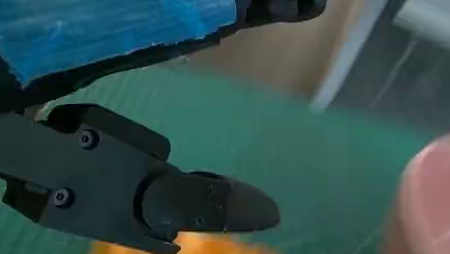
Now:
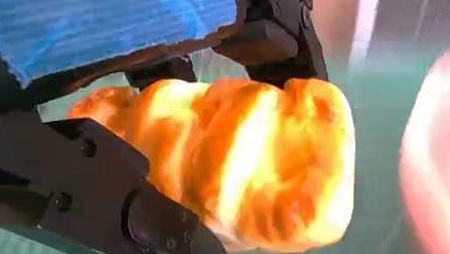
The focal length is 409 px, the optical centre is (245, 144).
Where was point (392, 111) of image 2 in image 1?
[379, 147]
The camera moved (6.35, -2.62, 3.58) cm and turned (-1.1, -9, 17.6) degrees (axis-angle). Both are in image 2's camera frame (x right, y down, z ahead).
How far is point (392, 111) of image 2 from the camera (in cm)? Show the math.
In image 1: (379, 147)
Lens distortion: small
With the camera's turn undone = (379, 147) rotated by (1.1, 9, -17.6) degrees = (447, 86)
Disparity in x = 447 - 392 = 55 px
Pixels from centre = 447 - 245 = 202 px
Depth = (focal length · move right - pixels from centre · move ahead) / disparity = (409 · 6.35 - 202 · 3.58) / 55 = (2597.15 - 723.16) / 55 = 1873.99 / 55 = 34.1 cm
